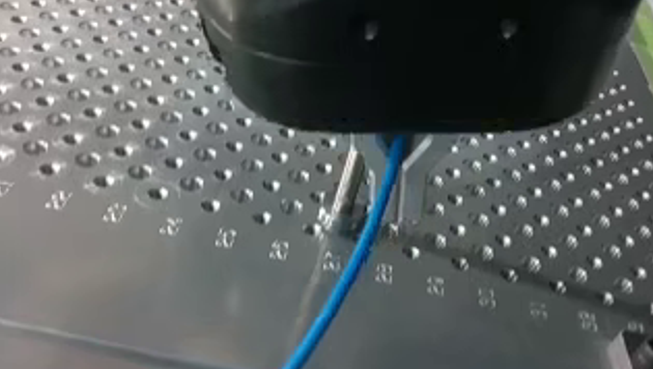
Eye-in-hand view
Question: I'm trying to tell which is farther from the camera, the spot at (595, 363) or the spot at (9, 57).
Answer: the spot at (9, 57)

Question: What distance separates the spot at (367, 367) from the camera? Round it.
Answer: 0.20 metres

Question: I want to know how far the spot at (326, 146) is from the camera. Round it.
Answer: 0.29 metres

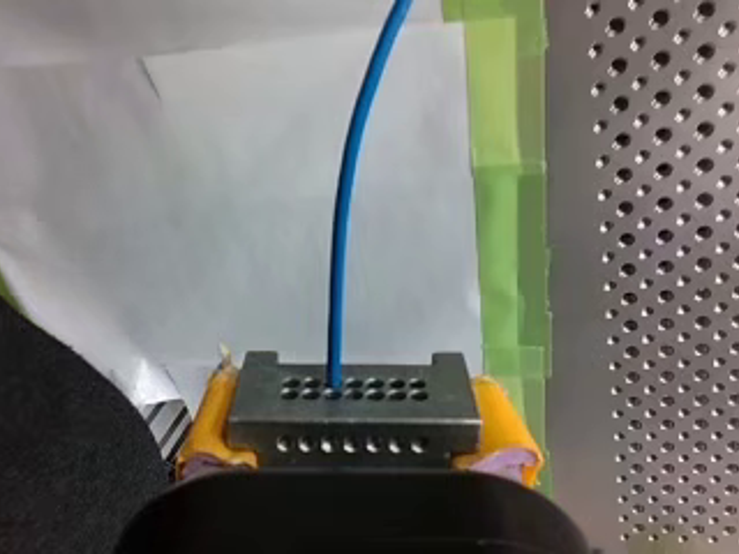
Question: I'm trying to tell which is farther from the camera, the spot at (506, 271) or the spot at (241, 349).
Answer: the spot at (241, 349)

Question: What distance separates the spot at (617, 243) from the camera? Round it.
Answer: 0.41 metres

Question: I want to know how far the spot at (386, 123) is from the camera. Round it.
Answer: 0.41 metres

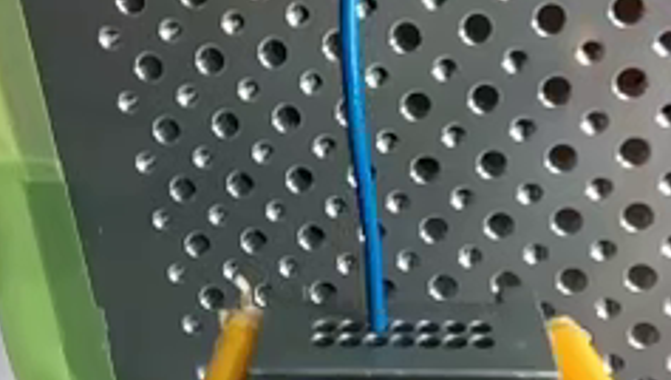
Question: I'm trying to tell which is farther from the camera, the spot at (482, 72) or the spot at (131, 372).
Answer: the spot at (131, 372)

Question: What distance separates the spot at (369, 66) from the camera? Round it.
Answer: 0.25 metres

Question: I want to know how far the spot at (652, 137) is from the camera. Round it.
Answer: 0.23 metres

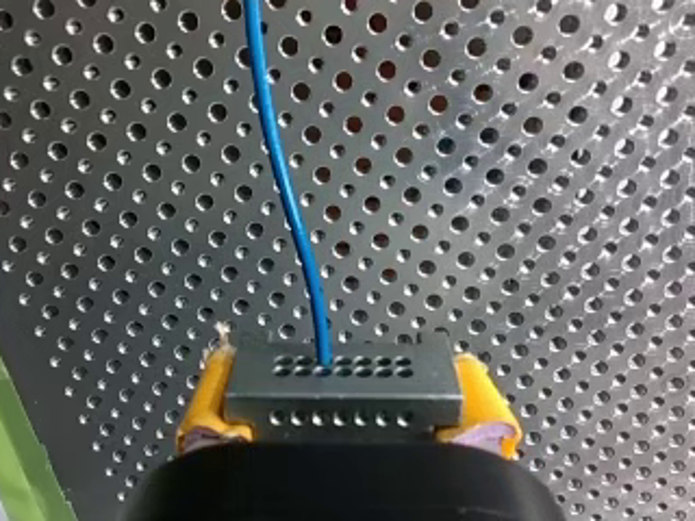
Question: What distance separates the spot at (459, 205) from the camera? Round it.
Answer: 0.32 metres

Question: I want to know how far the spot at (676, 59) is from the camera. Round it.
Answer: 0.30 metres

